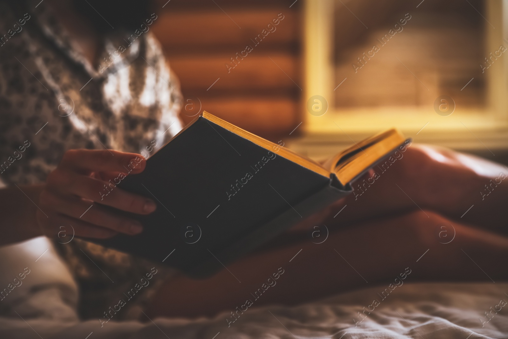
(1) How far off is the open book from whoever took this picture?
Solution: 38.0 centimeters
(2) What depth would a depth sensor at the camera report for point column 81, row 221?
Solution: 38.3 centimeters
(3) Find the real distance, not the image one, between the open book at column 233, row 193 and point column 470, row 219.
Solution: 31.3 centimeters
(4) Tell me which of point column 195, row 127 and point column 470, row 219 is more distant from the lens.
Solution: point column 470, row 219
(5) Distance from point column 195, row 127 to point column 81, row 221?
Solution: 14.1 centimeters
